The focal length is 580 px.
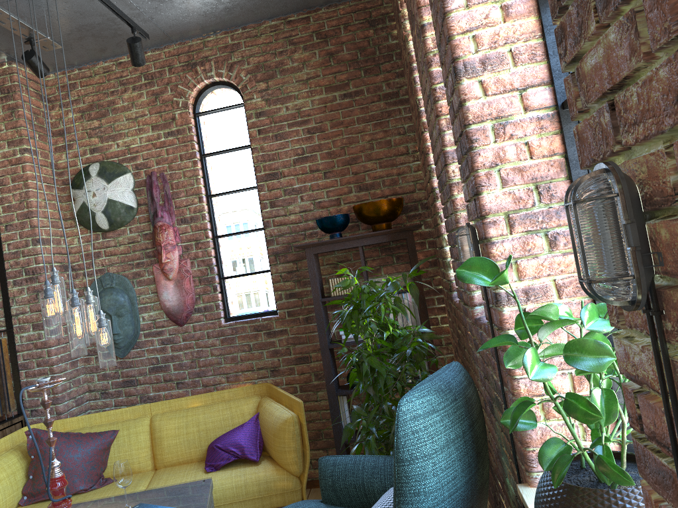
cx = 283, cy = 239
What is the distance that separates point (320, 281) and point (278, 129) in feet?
3.72

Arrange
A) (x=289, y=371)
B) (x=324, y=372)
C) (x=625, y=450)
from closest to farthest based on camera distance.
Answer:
(x=625, y=450), (x=324, y=372), (x=289, y=371)

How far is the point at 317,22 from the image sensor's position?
4.11 m

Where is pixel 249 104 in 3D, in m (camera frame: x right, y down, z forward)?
(-0.25, -0.97, 4.20)

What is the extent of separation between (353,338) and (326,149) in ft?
4.34

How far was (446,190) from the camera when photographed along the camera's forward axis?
97.7 inches

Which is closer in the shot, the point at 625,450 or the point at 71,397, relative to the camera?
the point at 625,450

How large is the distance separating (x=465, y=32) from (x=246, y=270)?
2.88 metres

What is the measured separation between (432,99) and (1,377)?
3297 mm

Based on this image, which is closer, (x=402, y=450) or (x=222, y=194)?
(x=402, y=450)

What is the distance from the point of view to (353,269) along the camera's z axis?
4024mm

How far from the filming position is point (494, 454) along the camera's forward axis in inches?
93.3

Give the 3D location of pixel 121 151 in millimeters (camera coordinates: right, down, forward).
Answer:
(-1219, -655, 4381)

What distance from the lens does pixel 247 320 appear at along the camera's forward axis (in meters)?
4.17

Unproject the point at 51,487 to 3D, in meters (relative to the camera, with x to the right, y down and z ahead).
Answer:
(-1.03, 1.11, 2.60)

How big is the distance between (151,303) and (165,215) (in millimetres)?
670

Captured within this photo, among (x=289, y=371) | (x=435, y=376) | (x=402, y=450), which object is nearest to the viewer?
(x=402, y=450)

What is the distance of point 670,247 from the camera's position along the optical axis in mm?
534

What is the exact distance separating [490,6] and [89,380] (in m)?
3.82

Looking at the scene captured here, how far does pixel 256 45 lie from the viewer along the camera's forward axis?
4.20 m

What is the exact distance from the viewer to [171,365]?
4.27 meters

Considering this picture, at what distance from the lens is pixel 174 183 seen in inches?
169
